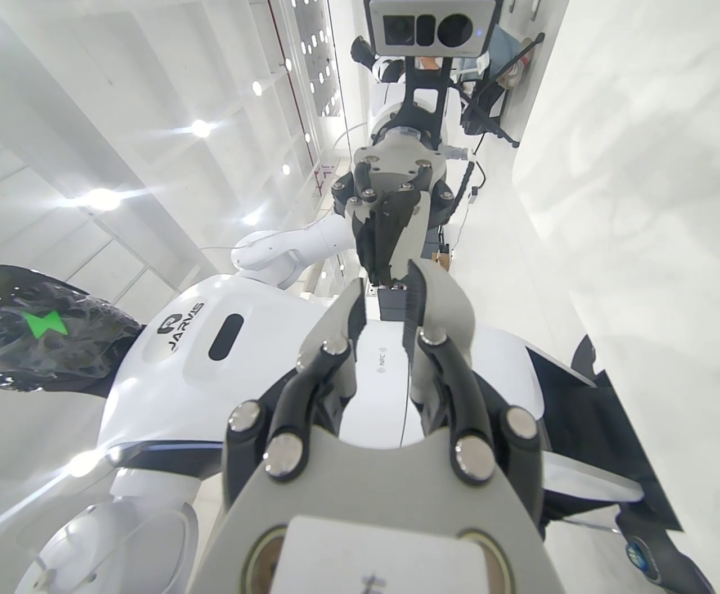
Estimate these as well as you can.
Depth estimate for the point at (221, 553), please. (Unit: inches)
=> around 1.9 inches
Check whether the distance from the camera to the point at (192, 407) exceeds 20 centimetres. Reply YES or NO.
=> YES
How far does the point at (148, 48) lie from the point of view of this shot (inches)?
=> around 128.2 inches
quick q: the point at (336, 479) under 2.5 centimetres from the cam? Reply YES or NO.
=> NO
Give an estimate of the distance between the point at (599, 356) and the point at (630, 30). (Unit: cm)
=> around 35.8 centimetres
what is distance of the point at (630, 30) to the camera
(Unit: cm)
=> around 26.7 centimetres
